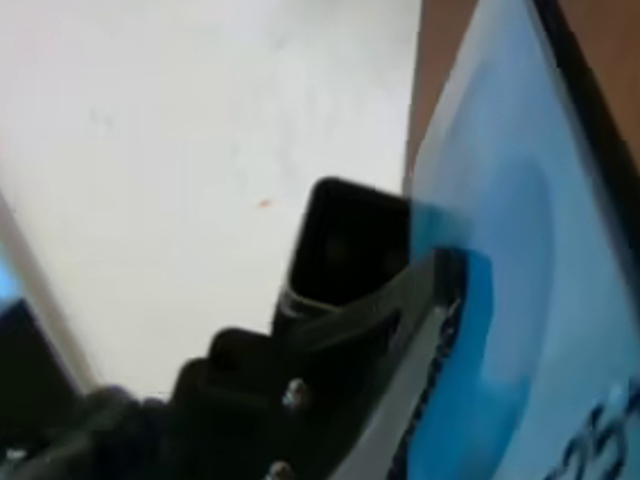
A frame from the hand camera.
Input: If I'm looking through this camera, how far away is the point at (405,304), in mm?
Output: About 141 mm from the camera.
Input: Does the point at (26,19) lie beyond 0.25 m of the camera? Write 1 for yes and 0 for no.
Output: 1
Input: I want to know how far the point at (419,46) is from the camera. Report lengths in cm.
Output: 65.5 cm.
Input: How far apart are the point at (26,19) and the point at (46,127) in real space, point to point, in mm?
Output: It comes to 83 mm.
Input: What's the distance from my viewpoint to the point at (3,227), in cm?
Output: Looks like 56.5 cm.
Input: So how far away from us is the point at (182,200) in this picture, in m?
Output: It's 0.639 m away.
